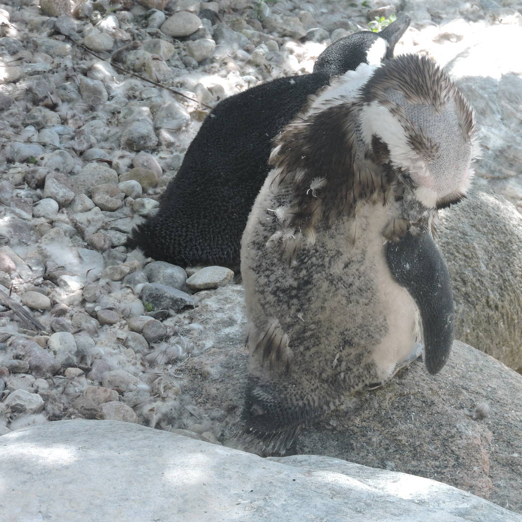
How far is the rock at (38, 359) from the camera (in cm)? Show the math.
Edges: (18, 338), (49, 376)
Actual size ~ 6.1 cm
Apparent size = sqrt((49 - 18)**2 + (376 - 338)**2) = 49 px
Focal length ~ 3090 px
Depth = focal length * actual size / apparent size = 3090 * 6.1 / 49 = 384.7 cm
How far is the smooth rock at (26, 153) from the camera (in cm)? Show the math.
Edges: (5, 151), (43, 153)
Actual size ~ 5.5 cm
Apparent size = sqrt((43 - 5)**2 + (153 - 151)**2) = 38 px
Depth = focal length * actual size / apparent size = 3090 * 5.5 / 38 = 447.2 cm
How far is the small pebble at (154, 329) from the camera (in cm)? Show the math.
Edges: (142, 336), (165, 326)
Actual size ~ 3.0 cm
Apparent size = sqrt((165 - 142)**2 + (336 - 326)**2) = 25 px
Depth = focal length * actual size / apparent size = 3090 * 3.0 / 25 = 370.8 cm
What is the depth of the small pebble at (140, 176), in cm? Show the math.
Edges: (122, 173), (155, 187)
Actual size ~ 4.8 cm
Apparent size = sqrt((155 - 122)**2 + (187 - 173)**2) = 36 px
Depth = focal length * actual size / apparent size = 3090 * 4.8 / 36 = 412.0 cm
